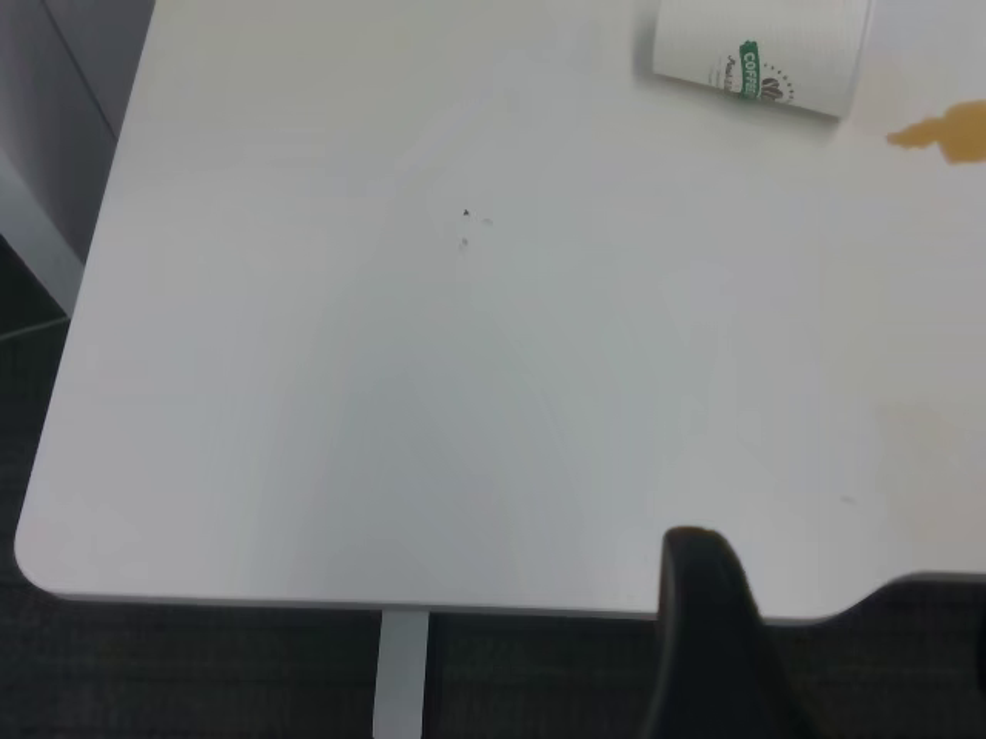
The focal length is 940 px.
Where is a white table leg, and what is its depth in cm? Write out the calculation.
Position in the image: (398, 701)
Edge pixels: (375, 673), (425, 676)
Apparent size = √((425 − 375)² + (676 − 673)²) = 50 px
True size ≈ 6.6 cm
Depth = focal length × true size ÷ apparent size = 940 × 6.6 ÷ 50 = 124.1 cm
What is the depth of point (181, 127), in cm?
60.3
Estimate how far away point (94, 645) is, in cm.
131.8
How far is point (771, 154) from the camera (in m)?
0.593
